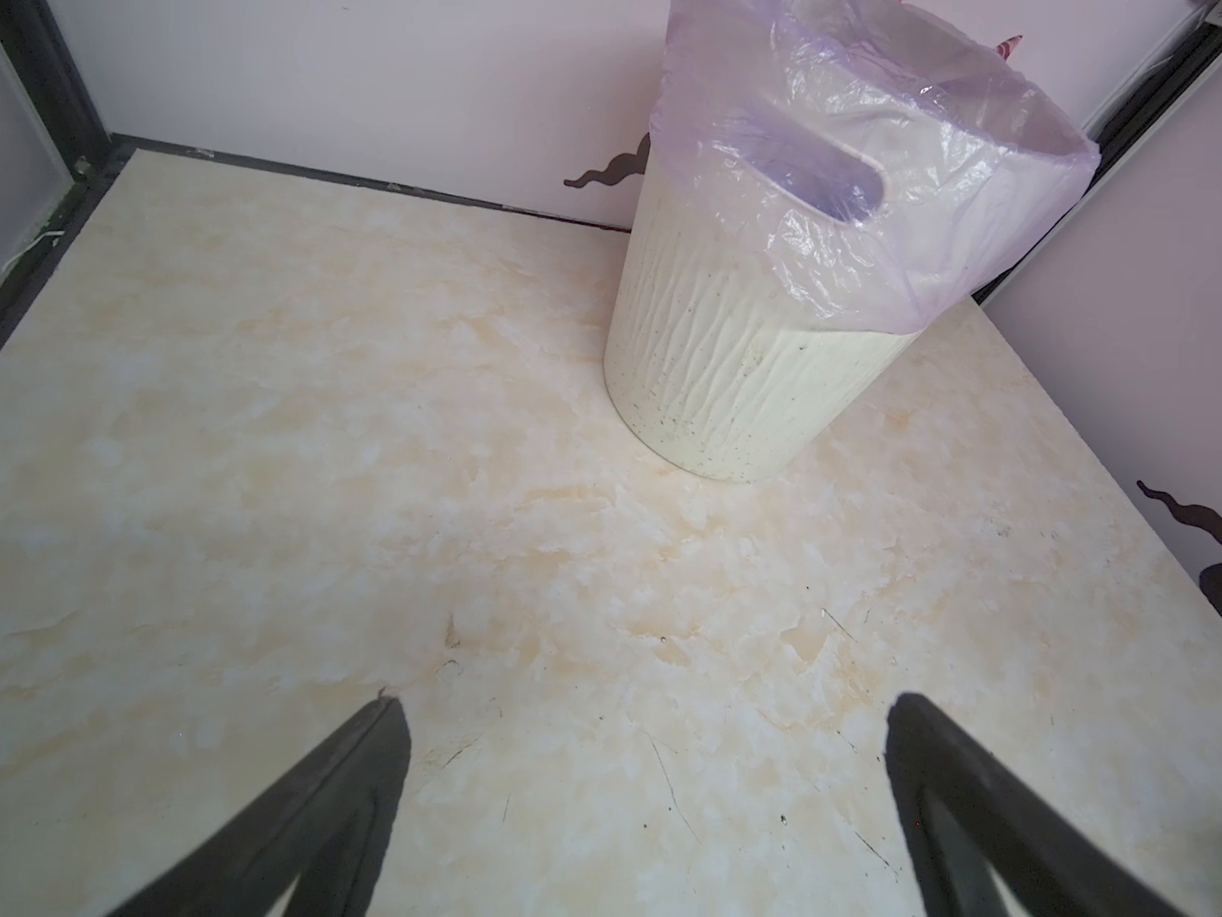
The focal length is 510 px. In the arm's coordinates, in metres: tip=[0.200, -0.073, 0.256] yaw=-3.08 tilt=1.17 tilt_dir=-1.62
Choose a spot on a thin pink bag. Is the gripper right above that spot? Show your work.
Thin pink bag: at (891, 158)
Where the gripper would land: (517, 838)
Error right in the picture: about 0.112 m
Error up in the picture: about 0.220 m
Picture right, in the arm's axes = (cos(yaw), sin(yaw)) = (cos(-3.08), sin(-3.08)) = (-0.998, -0.062)
Picture up, in the arm's axes = (-sin(yaw), cos(yaw)) = (0.062, -0.998)
Move = error right * picture right + error up * picture up = 0.112 * (-0.998, -0.062) + 0.220 * (0.062, -0.998) = (-0.098, -0.227) m
New position = tip + move = (0.200, -0.073) + (-0.098, -0.227) = (0.102, -0.300) m
Length of the move = sqrt((-0.098)^2 + (-0.227)^2) = 0.247 m
Lined up (within 0.02 m)? 0.247 >= 0.02, so no
